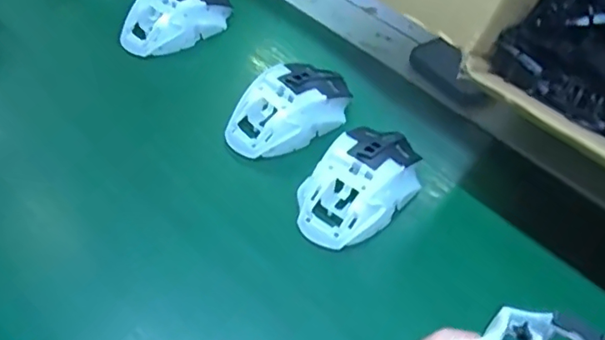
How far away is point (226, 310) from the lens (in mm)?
1146

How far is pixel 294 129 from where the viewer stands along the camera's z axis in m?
0.43

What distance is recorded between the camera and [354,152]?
40.4cm

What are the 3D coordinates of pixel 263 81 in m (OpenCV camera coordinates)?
(-0.032, -0.073, 0.454)

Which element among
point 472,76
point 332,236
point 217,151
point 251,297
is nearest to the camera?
point 472,76

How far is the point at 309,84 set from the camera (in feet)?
1.49

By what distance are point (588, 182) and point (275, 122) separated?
26.0 cm

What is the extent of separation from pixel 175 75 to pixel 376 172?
0.53 m

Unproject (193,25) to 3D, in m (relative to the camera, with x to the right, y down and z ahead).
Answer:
(-0.103, -0.137, 0.526)

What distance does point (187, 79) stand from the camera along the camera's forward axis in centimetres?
84.6

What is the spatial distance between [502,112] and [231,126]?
0.762 ft

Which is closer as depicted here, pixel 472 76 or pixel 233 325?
pixel 472 76

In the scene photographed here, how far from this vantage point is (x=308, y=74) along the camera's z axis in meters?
0.47

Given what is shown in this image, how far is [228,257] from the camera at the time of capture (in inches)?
44.10

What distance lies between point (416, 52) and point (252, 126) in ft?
0.58

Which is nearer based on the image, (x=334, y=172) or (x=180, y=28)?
(x=334, y=172)

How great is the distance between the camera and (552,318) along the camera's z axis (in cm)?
20.8

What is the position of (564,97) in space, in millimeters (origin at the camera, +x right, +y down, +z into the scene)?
(160, -44, 339)

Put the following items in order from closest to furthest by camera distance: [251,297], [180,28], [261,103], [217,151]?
1. [261,103]
2. [180,28]
3. [217,151]
4. [251,297]

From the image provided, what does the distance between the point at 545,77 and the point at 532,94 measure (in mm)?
12

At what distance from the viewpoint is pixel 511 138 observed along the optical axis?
48.1cm

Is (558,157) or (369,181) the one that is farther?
(558,157)
